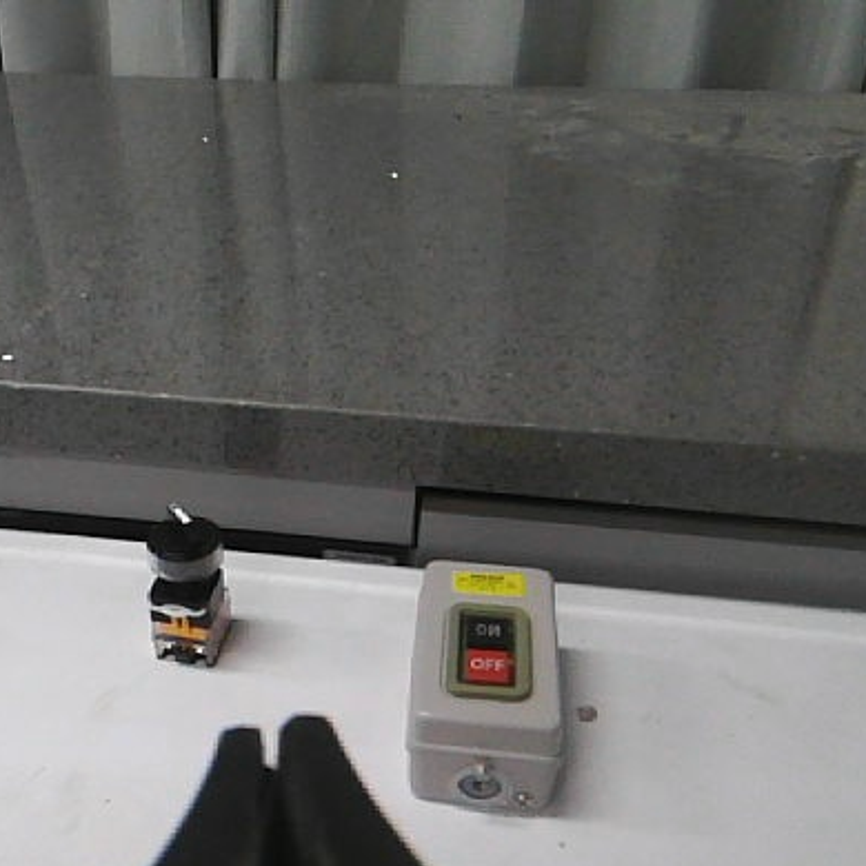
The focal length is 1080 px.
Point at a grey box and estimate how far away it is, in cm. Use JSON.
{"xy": [487, 718], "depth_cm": 40.4}
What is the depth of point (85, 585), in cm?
54.9
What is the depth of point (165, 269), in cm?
62.8
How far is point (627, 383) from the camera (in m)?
0.51
